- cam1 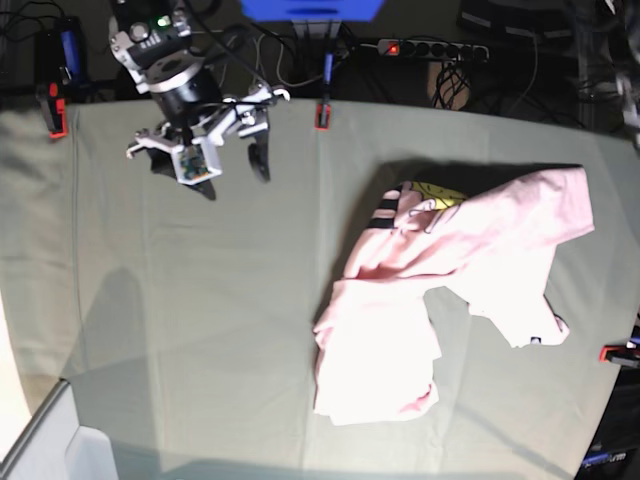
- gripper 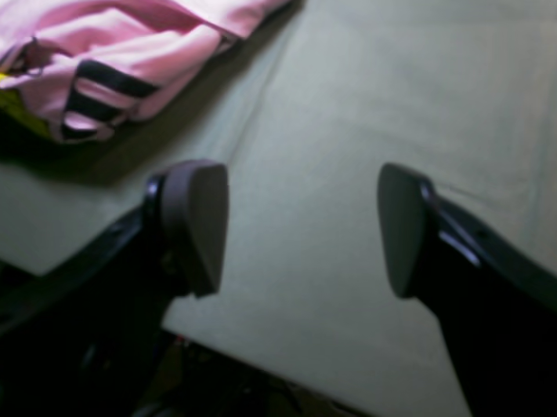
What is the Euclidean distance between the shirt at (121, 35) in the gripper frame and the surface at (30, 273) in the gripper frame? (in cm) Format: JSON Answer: {"value_cm": 19.5}
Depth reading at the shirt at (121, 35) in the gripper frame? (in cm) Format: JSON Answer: {"value_cm": 25.7}
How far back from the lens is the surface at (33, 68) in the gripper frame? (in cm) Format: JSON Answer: {"value_cm": 23.5}
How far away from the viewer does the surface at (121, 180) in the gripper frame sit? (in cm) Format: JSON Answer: {"value_cm": 26.6}
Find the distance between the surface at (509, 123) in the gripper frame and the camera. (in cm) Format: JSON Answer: {"value_cm": 26.1}
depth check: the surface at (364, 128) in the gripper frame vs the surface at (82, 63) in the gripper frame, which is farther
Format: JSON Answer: {"value": "surface at (364, 128) in the gripper frame"}
